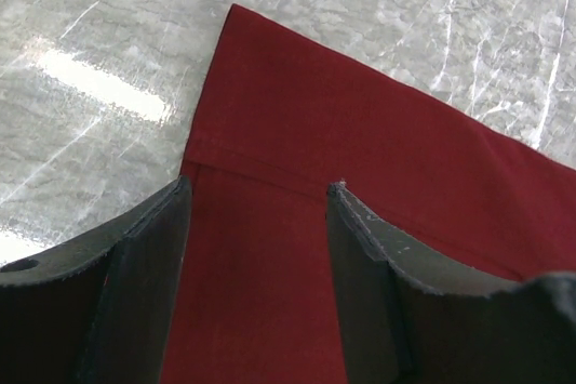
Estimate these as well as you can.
> fingertips to the red cloth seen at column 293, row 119, forward component along the approach axis only (cm)?
11.6 cm more.
> Is the gripper's aim off the red cloth by no more than 4 cm?
No.
